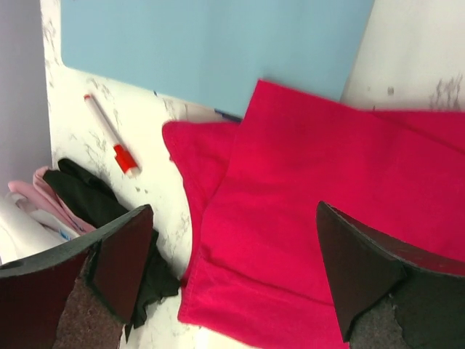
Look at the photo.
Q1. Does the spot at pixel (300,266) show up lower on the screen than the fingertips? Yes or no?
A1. Yes

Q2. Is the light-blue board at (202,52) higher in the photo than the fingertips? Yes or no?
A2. Yes

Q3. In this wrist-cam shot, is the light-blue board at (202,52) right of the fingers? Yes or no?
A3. No

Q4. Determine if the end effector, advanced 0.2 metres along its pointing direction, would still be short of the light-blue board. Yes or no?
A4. No

